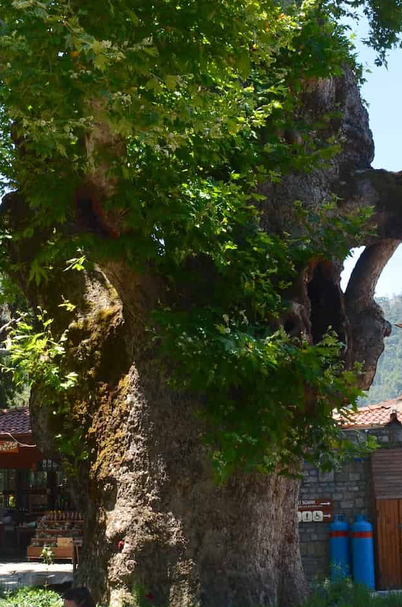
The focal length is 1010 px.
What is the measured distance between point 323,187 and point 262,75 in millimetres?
1988

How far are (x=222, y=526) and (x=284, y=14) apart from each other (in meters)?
5.37

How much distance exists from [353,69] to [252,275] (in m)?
4.60

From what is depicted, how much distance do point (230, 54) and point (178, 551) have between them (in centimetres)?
526

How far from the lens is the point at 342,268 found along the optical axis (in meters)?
12.7

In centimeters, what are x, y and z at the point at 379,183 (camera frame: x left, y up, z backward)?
(-235, 158, -1334)

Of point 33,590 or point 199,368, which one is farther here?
point 33,590

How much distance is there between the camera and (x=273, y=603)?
36.7 ft

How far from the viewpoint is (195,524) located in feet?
35.5

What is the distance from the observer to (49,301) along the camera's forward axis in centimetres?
1263

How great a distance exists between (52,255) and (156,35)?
3.38 meters

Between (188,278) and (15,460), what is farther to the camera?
(15,460)

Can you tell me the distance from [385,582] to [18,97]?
1105 centimetres

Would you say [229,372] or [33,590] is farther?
[33,590]

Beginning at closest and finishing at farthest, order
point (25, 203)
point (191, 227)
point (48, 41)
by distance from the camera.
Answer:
point (48, 41) → point (191, 227) → point (25, 203)

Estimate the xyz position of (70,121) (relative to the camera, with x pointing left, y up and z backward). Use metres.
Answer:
(1.07, 1.50, -8.27)

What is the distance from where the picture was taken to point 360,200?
13.3 m

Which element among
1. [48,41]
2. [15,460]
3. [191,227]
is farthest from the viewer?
[15,460]

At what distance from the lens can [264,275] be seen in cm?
1116

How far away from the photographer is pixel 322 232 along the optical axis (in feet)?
38.5

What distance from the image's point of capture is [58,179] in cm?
1056

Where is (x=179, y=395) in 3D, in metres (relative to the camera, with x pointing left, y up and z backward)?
(0.23, -1.01, -11.08)

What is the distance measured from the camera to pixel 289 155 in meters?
11.8
